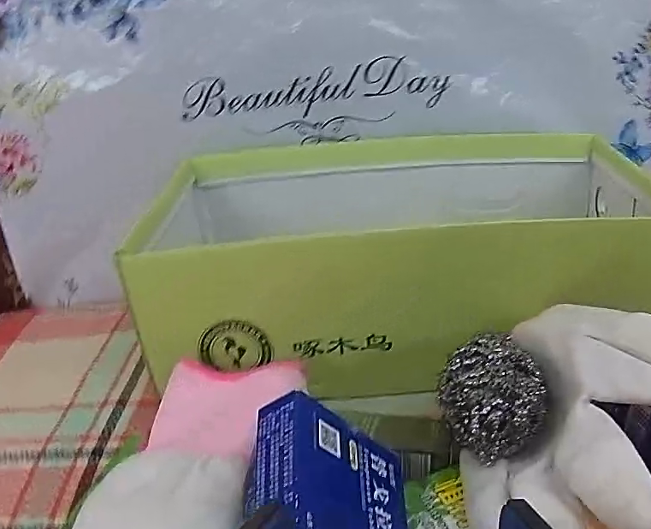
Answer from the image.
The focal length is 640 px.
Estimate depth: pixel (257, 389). around 0.266 meters
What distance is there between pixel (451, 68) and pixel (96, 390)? around 0.293 meters
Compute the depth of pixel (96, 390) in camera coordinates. around 0.340 meters
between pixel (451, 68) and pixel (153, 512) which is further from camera pixel (451, 68)
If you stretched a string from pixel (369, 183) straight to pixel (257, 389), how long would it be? around 0.196 meters
